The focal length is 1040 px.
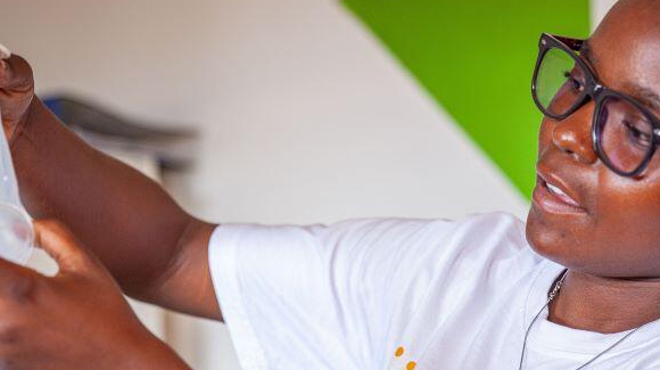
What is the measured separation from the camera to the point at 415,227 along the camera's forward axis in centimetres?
119

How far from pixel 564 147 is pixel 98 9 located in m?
1.92

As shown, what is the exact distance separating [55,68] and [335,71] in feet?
2.70

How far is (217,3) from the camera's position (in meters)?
2.51

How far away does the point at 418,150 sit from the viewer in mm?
2215

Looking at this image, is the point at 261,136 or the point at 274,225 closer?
the point at 274,225

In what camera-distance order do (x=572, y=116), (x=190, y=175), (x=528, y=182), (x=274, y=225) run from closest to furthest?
1. (x=572, y=116)
2. (x=274, y=225)
3. (x=528, y=182)
4. (x=190, y=175)

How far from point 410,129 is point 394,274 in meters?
1.10

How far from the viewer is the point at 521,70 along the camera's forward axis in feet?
6.85

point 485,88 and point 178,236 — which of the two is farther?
point 485,88

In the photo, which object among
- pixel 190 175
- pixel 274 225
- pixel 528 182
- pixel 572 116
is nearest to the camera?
pixel 572 116

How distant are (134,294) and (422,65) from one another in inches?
45.6

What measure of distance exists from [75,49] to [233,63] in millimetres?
493

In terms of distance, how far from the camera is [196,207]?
248 centimetres

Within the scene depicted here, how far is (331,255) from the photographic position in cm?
118

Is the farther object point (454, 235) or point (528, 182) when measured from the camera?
point (528, 182)

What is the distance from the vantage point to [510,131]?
82.7 inches

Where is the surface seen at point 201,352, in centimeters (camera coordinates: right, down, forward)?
(-30, 39, 241)

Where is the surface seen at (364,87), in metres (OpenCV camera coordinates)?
(0.08, -0.21, 2.29)

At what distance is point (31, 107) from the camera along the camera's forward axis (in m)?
1.08

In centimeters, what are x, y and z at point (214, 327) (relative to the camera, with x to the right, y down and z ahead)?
(-27, 33, 240)

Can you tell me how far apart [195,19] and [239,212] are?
49 centimetres

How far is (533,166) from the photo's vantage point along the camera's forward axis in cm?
207
